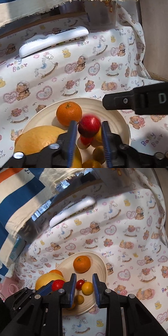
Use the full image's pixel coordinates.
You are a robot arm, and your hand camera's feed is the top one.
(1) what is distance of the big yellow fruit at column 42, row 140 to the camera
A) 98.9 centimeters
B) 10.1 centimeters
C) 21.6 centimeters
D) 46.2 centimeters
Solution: B
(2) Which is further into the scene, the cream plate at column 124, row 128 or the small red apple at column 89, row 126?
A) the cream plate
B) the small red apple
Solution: A
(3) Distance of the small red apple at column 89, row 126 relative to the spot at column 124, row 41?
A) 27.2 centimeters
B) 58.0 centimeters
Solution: A
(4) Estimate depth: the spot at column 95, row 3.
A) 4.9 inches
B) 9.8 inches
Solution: B
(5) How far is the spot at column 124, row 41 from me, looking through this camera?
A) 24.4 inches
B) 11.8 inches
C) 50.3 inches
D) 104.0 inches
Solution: B
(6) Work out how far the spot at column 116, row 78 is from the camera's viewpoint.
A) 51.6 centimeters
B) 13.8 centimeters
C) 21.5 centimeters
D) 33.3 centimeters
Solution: D
